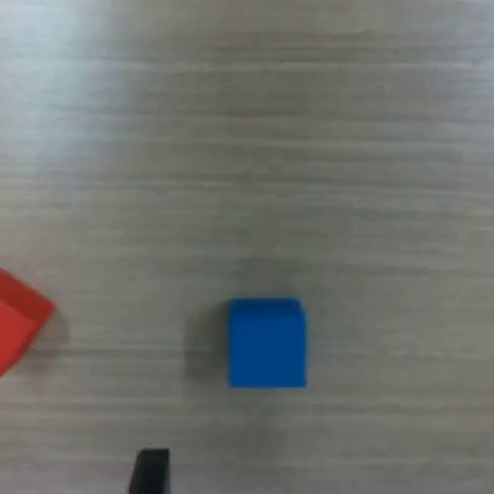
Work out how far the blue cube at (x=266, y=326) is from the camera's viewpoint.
The depth is 20.8 cm.
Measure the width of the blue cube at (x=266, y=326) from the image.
About 2.6 cm across.
